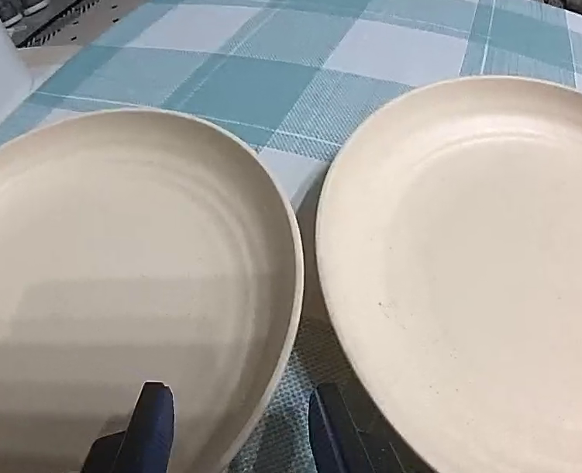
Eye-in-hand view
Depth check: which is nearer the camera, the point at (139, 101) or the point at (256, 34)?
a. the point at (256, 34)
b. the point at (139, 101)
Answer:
b
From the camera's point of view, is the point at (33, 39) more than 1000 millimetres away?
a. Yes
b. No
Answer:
a
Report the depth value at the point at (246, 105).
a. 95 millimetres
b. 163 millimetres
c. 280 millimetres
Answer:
c
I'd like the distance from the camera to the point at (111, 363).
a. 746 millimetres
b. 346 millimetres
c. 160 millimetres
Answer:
c
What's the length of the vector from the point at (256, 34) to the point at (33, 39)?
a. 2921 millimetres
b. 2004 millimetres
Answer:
b
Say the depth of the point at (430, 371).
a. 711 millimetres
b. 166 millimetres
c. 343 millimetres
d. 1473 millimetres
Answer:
b
